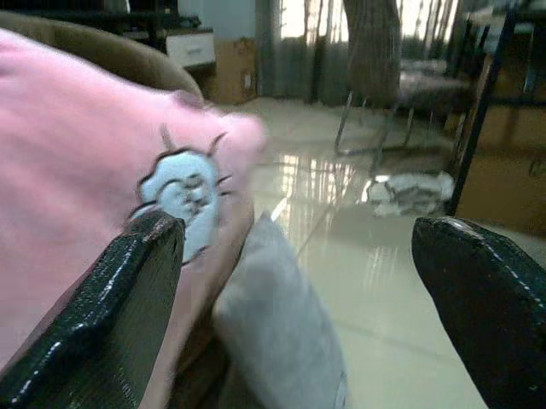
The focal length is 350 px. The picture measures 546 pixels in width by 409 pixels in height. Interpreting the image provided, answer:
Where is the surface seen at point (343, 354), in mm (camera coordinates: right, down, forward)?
(168, 358, 817)

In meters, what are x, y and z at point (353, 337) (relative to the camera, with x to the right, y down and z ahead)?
(0.203, 0.336, 0.864)

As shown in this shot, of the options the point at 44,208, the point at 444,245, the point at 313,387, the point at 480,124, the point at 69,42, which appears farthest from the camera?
the point at 480,124

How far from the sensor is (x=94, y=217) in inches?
7.73

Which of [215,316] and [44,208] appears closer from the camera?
[44,208]

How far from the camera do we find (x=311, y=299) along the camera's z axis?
62.0 centimetres

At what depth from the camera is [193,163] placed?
0.766 ft

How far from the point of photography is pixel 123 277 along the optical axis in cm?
6.6

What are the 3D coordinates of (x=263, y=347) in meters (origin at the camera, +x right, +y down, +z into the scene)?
(-0.013, 0.208, 0.501)

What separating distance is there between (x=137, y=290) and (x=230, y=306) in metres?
0.42

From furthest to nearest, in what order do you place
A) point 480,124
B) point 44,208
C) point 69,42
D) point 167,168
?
point 480,124
point 69,42
point 167,168
point 44,208

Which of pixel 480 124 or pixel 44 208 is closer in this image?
pixel 44 208

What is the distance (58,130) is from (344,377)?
2.383ft

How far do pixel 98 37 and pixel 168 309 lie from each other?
0.91m

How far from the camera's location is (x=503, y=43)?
93.0 centimetres

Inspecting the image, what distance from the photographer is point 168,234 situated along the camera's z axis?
8.3 centimetres

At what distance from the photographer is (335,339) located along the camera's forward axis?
0.71m

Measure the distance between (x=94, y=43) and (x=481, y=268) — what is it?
0.95m

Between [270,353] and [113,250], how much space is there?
1.605 ft

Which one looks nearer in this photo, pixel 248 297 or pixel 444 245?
pixel 444 245

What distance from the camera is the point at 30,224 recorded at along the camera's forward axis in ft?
0.60

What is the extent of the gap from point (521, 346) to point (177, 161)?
0.662ft

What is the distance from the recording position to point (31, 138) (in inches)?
7.29
